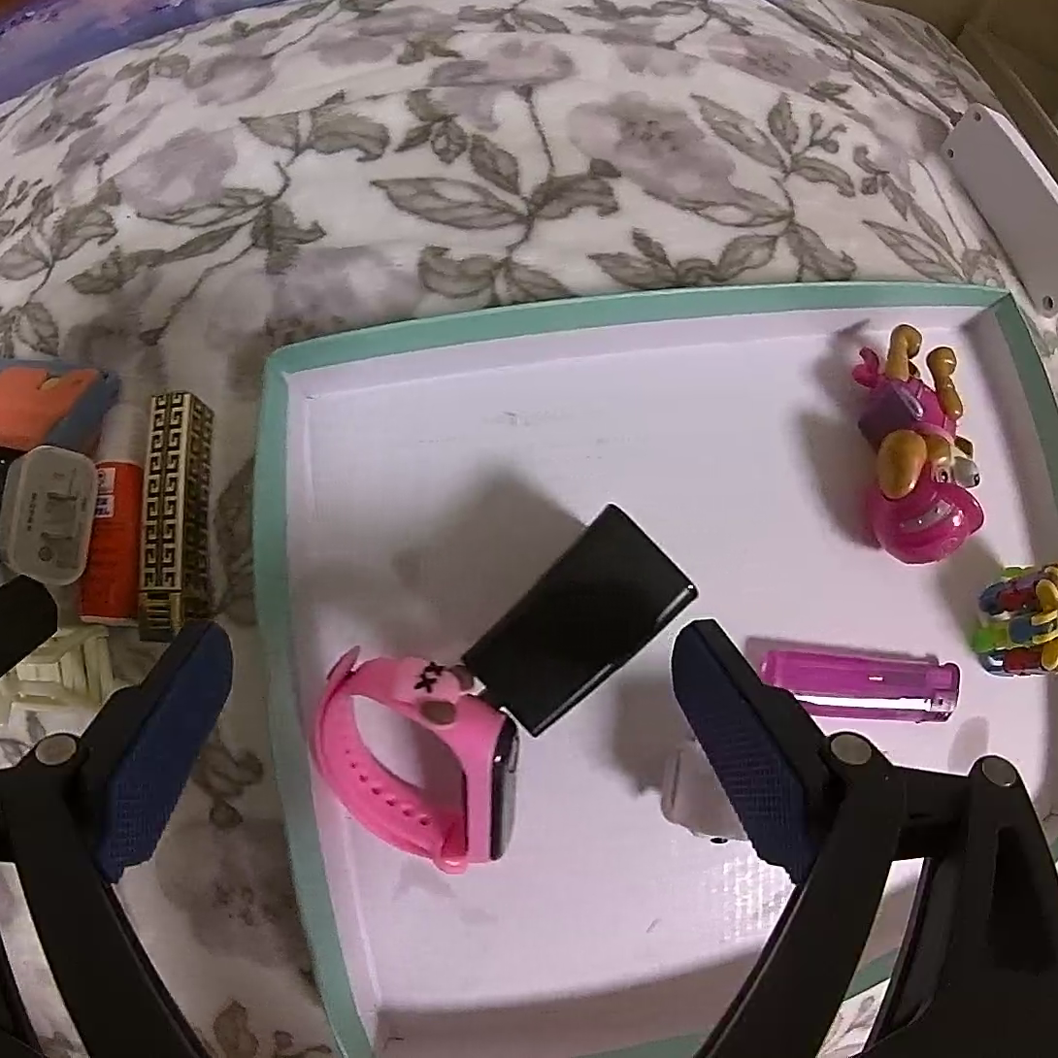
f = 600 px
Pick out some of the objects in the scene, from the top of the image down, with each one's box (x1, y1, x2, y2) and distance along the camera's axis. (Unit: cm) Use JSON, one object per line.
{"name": "pink toy figure", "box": [852, 325, 984, 563], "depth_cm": 13.3}
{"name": "patterned gold black box", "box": [140, 392, 214, 641], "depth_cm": 16.0}
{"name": "red bottle", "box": [78, 402, 148, 625], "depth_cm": 16.2}
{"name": "black rectangular box", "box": [462, 505, 697, 736], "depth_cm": 12.8}
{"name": "pink wristwatch", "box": [312, 647, 518, 874], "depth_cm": 12.3}
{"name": "pink lighter", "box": [761, 648, 960, 722], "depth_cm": 14.4}

